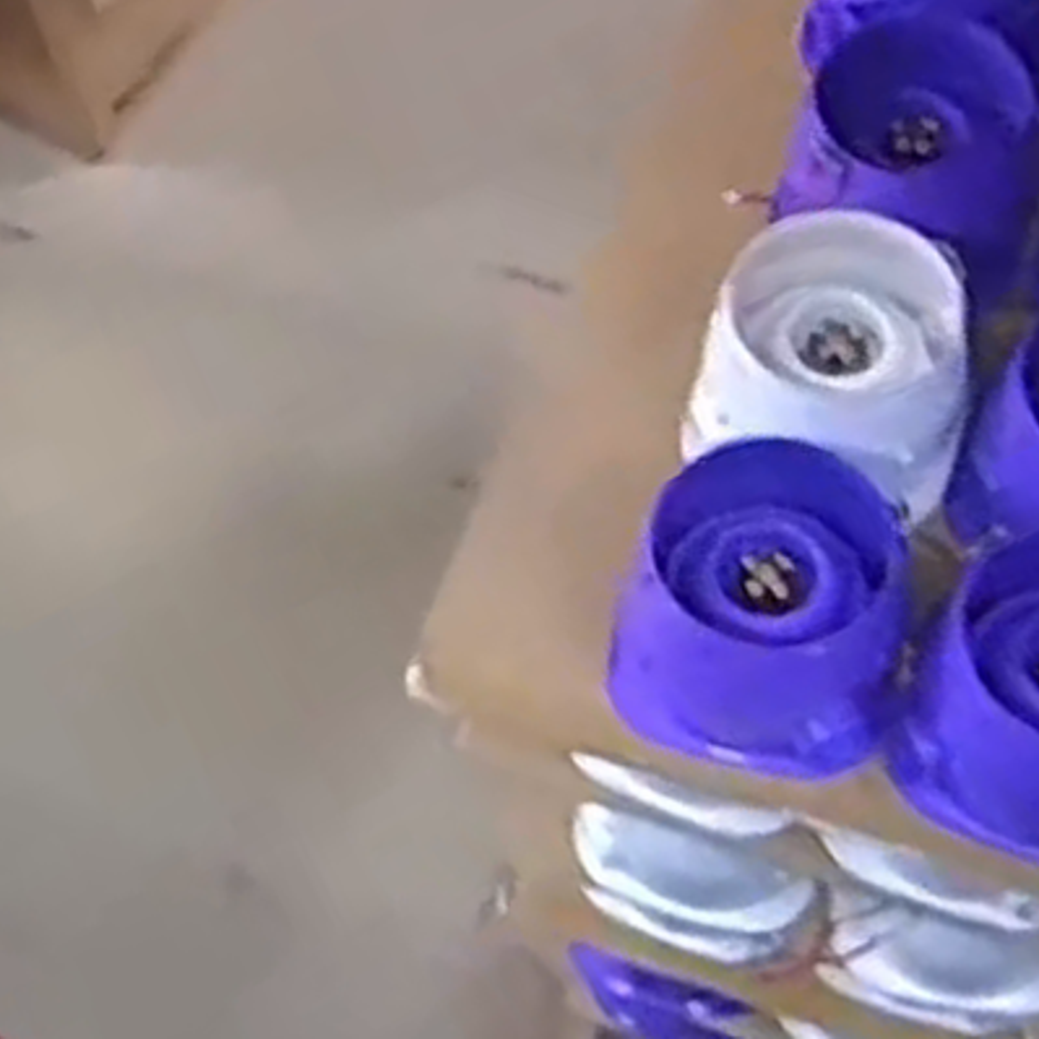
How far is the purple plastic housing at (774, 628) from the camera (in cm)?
92.2
